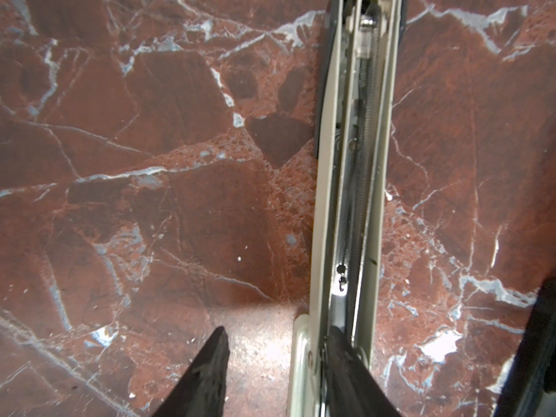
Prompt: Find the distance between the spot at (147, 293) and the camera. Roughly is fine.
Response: 5 inches

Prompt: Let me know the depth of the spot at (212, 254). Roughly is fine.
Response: 5 inches

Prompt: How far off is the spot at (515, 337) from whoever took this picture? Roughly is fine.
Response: 5 inches

